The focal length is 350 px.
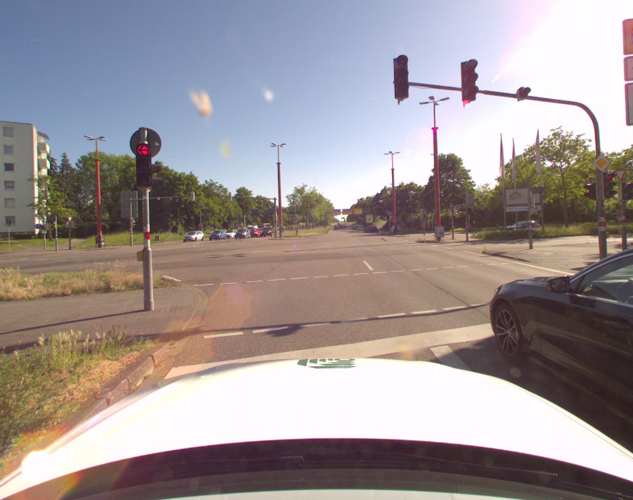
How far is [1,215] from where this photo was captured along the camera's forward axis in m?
55.4

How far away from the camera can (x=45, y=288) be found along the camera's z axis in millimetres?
9258

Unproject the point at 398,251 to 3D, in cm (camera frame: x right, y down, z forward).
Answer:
(475, 3, 2036)

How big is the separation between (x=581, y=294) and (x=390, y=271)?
889 cm

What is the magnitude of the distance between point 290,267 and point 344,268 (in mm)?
2180

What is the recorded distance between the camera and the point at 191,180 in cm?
6619

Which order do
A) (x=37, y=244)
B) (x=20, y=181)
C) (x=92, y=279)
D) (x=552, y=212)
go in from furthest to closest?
1. (x=552, y=212)
2. (x=20, y=181)
3. (x=37, y=244)
4. (x=92, y=279)

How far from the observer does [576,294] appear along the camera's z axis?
2.96 meters

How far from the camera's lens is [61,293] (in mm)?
9110

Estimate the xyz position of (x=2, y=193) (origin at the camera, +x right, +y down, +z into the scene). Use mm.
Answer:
(-48863, -8783, 55288)

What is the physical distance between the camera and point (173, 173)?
65.0 m

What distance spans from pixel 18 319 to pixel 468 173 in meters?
67.7

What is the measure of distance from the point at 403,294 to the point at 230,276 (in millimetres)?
5918

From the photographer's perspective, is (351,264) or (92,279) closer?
(92,279)

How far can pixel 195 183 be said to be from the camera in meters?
66.7

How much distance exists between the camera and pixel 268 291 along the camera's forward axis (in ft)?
29.0

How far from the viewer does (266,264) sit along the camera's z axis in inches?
578

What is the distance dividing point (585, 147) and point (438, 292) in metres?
36.3

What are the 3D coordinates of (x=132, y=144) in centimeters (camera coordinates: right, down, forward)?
(-361, -205, 687)

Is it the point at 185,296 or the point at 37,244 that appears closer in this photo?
the point at 185,296

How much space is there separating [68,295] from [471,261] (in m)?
13.7

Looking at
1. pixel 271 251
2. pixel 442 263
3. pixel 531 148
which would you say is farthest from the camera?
pixel 531 148

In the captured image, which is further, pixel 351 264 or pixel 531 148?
pixel 531 148
